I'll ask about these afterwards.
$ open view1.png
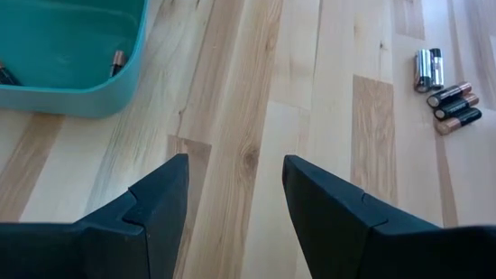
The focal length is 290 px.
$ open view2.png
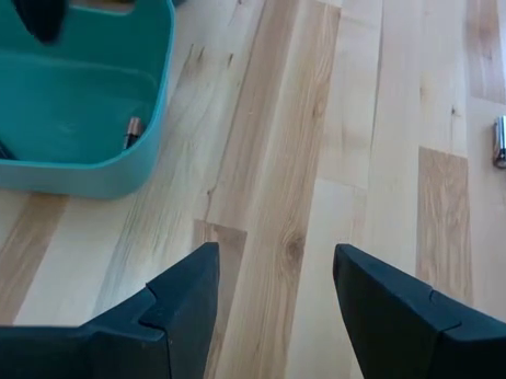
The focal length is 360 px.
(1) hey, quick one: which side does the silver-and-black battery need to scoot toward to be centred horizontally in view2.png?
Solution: left
